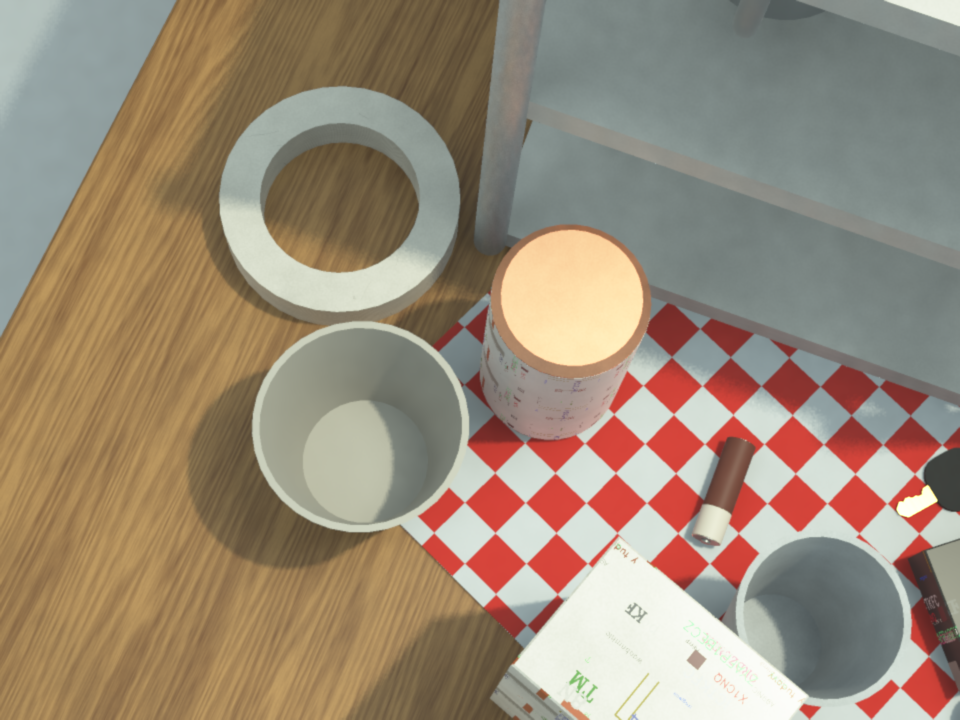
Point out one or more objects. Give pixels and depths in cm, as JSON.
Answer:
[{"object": "cup", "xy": [360, 426], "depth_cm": 78.7}]

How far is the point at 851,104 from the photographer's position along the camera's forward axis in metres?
0.660

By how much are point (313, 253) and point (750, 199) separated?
0.700 feet

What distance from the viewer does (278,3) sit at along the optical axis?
85.0 cm

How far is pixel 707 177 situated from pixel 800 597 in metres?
0.215

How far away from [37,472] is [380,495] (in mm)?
160

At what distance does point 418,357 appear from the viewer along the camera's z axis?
0.732 metres

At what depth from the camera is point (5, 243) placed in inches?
57.19

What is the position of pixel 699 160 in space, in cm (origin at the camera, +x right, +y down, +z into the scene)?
(8.5, -7.7, 65.1)

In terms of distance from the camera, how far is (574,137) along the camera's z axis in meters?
0.817

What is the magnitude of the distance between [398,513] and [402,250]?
12.4 centimetres

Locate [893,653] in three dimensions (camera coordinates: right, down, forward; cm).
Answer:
(16.7, 11.8, 67.7)

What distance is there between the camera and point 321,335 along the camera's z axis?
2.369 ft

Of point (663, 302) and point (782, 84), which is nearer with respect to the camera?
point (782, 84)

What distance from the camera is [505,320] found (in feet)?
2.233

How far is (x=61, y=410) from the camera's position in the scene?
79.0 centimetres

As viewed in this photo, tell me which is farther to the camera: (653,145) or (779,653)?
(779,653)

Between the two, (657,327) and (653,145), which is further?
(657,327)
